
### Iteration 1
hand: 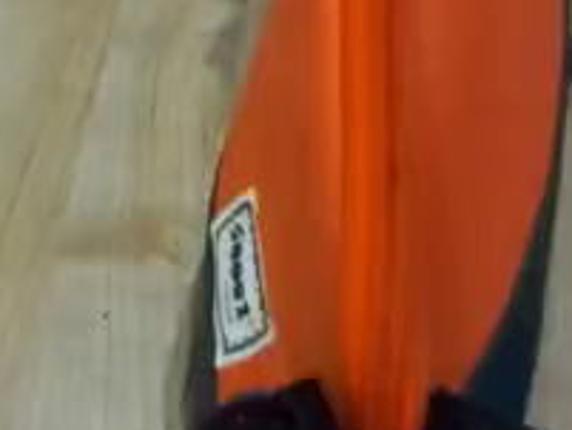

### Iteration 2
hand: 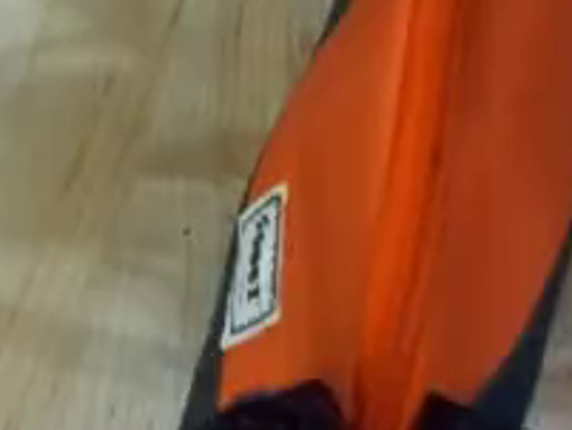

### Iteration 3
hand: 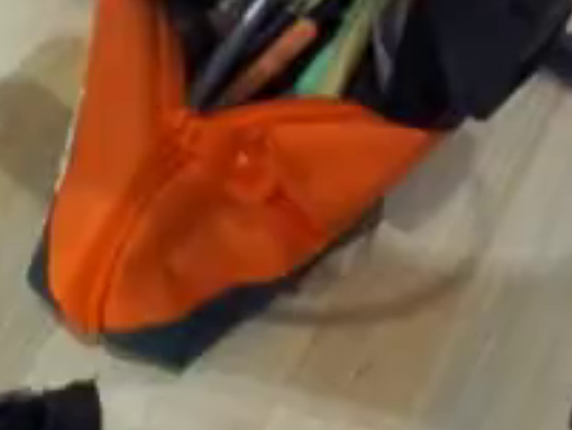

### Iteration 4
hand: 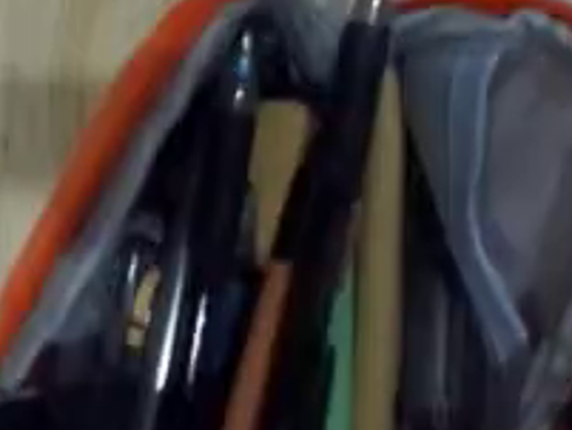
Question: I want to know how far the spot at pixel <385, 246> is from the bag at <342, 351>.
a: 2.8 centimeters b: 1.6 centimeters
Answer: a

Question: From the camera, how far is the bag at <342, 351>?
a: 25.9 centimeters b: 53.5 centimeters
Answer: a

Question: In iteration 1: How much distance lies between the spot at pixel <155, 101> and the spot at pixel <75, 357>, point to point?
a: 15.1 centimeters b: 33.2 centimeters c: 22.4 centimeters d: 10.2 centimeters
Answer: d

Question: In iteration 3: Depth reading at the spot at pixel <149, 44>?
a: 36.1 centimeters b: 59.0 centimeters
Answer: a

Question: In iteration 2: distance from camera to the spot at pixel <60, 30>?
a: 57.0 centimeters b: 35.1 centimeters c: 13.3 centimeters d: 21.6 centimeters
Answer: b

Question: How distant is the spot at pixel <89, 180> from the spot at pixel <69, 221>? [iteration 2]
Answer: 1.6 centimeters.

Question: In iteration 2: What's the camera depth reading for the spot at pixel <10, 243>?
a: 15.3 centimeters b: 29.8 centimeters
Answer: b

